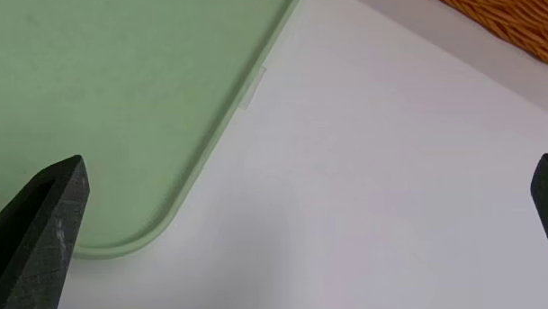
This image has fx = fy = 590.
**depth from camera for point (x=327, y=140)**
Roughly 294 millimetres.

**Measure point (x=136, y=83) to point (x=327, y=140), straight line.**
Roughly 96 millimetres.

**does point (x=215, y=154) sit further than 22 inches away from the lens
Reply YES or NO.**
NO.

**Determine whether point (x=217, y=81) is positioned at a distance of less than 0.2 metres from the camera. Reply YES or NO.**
NO.

